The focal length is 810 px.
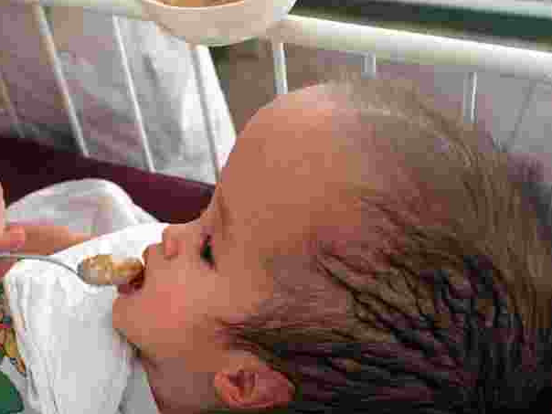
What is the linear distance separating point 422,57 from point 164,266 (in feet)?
1.00

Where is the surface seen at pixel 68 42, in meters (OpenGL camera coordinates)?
(-0.30, 0.24, -1.16)

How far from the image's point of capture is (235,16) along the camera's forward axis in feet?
2.36

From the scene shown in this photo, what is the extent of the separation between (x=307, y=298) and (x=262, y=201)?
0.09 m

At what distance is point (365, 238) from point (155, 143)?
28.1 inches

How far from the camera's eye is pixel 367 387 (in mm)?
660

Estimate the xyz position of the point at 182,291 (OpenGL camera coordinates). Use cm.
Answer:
(-8, -7, -70)

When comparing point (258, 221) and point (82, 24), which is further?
point (82, 24)

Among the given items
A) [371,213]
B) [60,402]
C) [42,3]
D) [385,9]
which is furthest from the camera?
[385,9]

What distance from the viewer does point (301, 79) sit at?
5.68 feet

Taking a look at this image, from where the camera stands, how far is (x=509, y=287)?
0.64m

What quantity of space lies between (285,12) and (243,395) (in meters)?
0.36

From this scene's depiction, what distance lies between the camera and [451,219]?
2.01 ft

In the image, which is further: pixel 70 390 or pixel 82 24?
pixel 82 24

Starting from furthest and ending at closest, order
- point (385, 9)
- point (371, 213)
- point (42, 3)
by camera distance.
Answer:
1. point (385, 9)
2. point (42, 3)
3. point (371, 213)

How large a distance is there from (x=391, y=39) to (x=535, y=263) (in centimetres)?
25

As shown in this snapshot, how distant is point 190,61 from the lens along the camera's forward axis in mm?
1225

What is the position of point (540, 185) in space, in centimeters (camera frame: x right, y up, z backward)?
(22, 2, -70)

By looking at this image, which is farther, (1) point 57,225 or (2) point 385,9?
(2) point 385,9

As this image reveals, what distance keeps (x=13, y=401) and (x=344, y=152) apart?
0.43 meters

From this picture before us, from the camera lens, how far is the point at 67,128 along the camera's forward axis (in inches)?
51.2

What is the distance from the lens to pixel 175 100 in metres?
1.22

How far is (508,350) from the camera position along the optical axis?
669 millimetres
